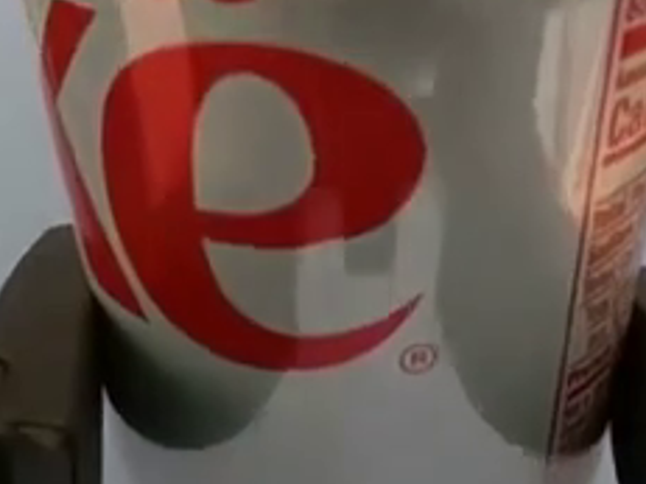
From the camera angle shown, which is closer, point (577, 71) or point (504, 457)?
point (577, 71)

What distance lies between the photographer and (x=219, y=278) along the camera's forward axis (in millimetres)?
71

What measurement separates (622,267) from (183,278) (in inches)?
1.50

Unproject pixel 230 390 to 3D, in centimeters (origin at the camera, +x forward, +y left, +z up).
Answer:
(7.9, 0.8, -1.3)

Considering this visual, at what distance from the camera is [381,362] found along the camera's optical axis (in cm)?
7.6

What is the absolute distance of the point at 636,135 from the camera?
0.070m

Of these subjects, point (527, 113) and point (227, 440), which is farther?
point (227, 440)

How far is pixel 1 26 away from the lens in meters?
0.253

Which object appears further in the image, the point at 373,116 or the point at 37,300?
the point at 37,300

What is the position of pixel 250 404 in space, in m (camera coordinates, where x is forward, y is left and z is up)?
(0.080, 0.006, -0.014)

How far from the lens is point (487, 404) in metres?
0.081

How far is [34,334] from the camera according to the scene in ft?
0.256

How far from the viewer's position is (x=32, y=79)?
239mm

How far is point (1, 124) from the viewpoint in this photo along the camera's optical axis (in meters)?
0.227

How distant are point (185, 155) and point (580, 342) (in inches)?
1.58

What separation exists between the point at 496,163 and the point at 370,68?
12 mm

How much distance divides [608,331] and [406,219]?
30mm

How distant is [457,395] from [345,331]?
13 mm

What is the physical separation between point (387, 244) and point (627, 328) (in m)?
0.038

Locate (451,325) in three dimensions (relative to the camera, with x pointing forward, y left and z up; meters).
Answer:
(0.073, -0.010, -0.007)

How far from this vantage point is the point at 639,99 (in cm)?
6.7
